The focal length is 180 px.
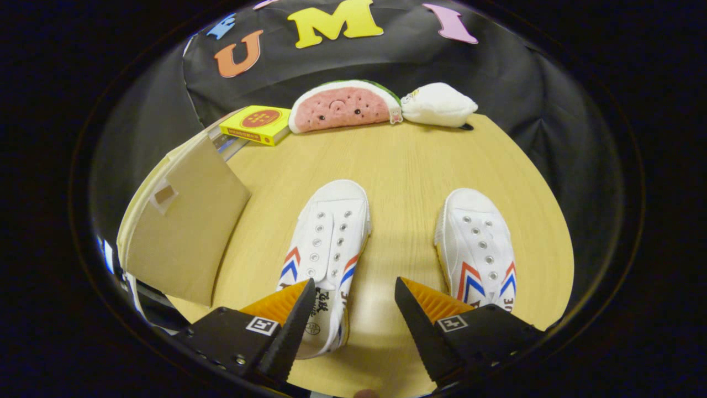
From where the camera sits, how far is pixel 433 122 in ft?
1.233

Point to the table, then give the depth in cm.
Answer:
(408, 160), 30.0 cm

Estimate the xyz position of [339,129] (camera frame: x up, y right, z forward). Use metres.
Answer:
(0.222, -0.051, 0.435)

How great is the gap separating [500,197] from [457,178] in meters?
0.080

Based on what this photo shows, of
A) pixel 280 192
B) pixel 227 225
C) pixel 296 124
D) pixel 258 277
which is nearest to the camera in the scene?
pixel 258 277

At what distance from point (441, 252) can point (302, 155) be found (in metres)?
0.347

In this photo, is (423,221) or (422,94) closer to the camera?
(423,221)

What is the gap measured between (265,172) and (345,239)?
28.4 cm

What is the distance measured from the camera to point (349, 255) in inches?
6.09

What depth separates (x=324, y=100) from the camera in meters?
0.355

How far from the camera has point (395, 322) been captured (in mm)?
127

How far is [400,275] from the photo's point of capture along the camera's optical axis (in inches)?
6.45

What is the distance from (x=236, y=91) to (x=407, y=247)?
3.336 ft

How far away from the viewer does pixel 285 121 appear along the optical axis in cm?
44.7

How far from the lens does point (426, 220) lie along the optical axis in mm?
206

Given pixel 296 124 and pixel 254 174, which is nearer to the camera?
pixel 254 174

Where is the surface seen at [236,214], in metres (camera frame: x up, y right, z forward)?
(-0.024, -0.214, 0.257)

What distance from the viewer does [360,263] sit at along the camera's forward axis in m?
0.182
